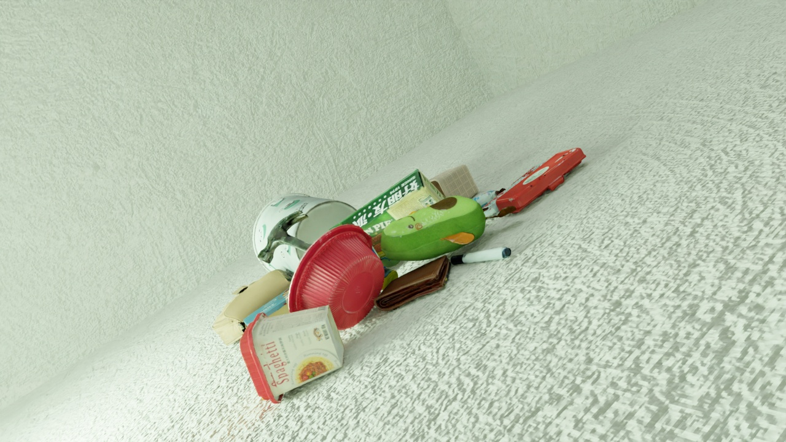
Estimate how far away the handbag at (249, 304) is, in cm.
128.7
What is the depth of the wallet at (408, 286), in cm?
93.0
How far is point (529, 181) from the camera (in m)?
1.086
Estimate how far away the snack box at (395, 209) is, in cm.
114.7
